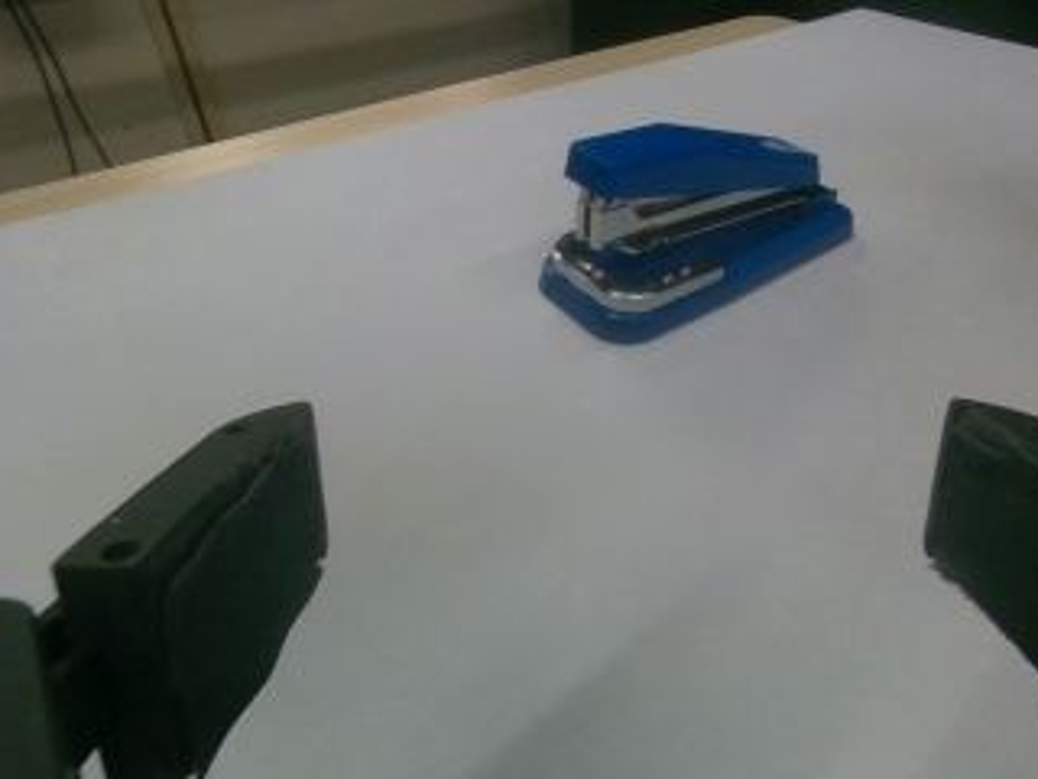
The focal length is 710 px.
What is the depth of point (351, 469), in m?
0.204
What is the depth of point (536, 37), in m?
1.715
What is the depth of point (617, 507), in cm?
19.2
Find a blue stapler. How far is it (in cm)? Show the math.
Position in the image: (705, 209)
Endpoints: (543, 276), (796, 150)
Apparent span = sqrt((796 - 543)^2 + (276 - 150)^2) = 283 px
Physical span: about 10.9 cm
Depth = focal length * physical span / apparent span = 710 * 10.9 / 283 = 27.3 cm
